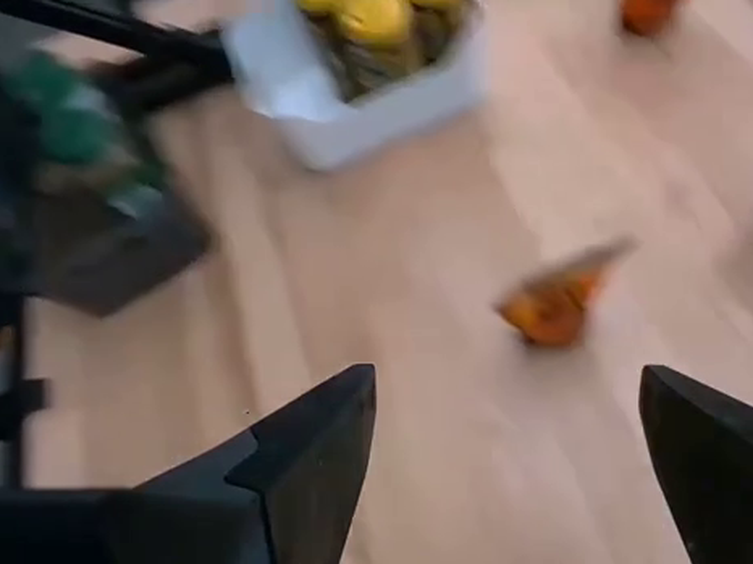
Query: What is the Euclidean distance from the gripper fingertips to the orange packet at x=543, y=307?
Result: Estimated at 215 mm.
Query: The green lid at x=76, y=134 is to the right of the end effector, true? Reply YES or NO.
Result: NO
Query: Is the green lid at x=76, y=134 higher or lower than the gripper's aim point in the wrist camera, and by what distance?
Result: Offset is 31 mm up.
